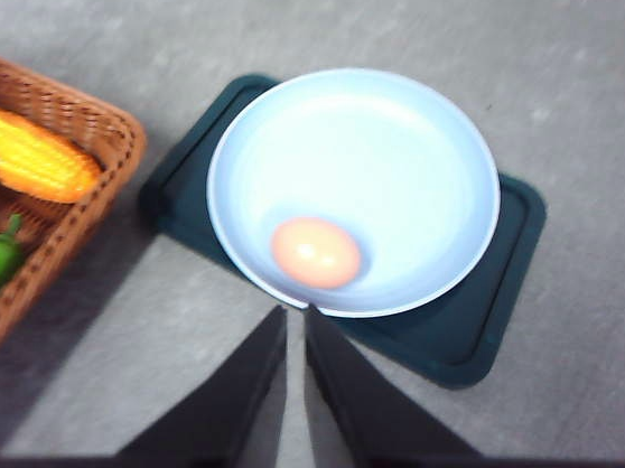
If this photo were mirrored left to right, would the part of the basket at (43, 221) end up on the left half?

no

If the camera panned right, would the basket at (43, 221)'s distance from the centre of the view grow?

yes

